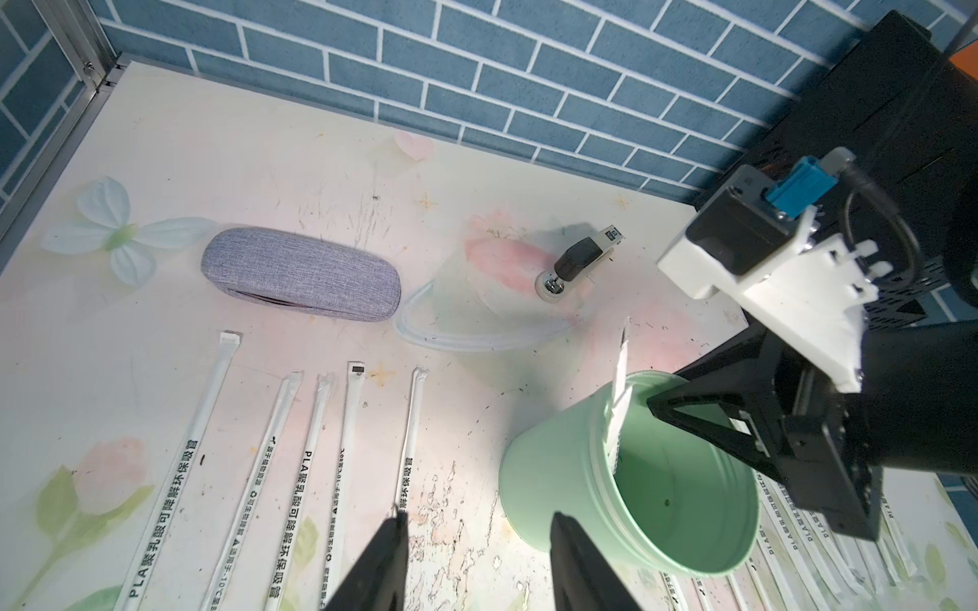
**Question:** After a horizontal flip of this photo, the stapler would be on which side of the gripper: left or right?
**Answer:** Left.

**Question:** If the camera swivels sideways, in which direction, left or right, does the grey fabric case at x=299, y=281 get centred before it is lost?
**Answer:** Left.

